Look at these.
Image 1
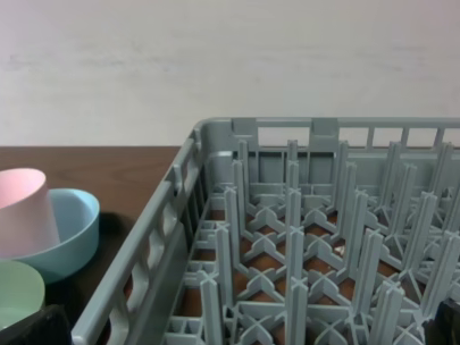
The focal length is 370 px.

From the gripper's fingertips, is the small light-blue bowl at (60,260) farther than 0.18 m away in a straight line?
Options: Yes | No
Yes
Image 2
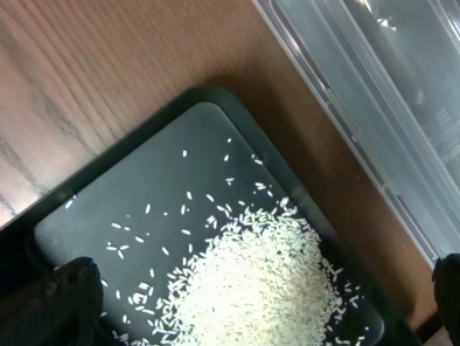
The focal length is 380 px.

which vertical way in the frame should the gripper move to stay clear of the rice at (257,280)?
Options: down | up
up
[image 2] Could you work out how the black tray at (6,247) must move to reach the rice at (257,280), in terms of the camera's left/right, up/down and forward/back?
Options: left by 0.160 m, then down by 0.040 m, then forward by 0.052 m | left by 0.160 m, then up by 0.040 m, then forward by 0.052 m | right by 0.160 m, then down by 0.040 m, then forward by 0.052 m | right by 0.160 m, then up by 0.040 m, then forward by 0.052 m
right by 0.160 m, then down by 0.040 m, then forward by 0.052 m
